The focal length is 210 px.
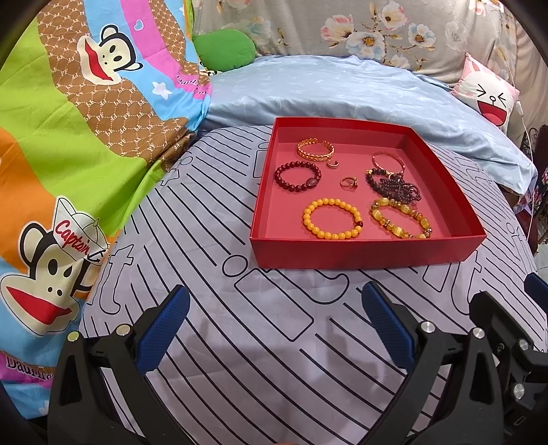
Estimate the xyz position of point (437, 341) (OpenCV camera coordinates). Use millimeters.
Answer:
(63, 45, 53)

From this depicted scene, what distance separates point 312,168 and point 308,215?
0.300 feet

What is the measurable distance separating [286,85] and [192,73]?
0.313 meters

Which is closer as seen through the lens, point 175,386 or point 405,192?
point 175,386

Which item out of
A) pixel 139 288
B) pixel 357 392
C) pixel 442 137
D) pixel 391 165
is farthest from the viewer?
pixel 442 137

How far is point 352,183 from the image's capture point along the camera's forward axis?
0.263m

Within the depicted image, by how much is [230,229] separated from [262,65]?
92.1cm

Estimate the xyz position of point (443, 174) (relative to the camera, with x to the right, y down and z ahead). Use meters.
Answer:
(0.230, -0.066, 0.212)

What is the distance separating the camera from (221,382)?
0.132 m

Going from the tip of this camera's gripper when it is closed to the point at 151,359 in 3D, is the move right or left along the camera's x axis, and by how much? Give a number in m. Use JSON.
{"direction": "left", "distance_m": 0.046}

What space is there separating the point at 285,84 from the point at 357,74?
392mm

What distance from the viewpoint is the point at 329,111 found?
0.414m

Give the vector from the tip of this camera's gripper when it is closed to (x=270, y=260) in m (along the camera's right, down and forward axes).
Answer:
(-0.003, -0.001, 0.053)

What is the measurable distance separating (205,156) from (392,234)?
319mm

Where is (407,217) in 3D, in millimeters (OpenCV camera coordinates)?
(163, -6, 221)

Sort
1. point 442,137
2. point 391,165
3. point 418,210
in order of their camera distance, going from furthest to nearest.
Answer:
point 442,137 > point 391,165 > point 418,210

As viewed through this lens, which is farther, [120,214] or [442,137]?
[442,137]

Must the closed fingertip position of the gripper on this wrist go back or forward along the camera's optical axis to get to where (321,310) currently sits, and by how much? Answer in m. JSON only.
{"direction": "forward", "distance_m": 0.037}

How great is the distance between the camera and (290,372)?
13.6 cm

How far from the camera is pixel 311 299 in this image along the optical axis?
17.5 centimetres

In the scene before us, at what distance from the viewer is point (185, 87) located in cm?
46.0

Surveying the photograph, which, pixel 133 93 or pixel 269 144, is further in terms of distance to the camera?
pixel 133 93

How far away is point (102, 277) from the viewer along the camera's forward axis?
7.69 inches

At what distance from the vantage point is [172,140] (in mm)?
369

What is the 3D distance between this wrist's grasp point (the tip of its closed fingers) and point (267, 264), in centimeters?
6.0

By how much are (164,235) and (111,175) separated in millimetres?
171

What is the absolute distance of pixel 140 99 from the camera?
32.8cm
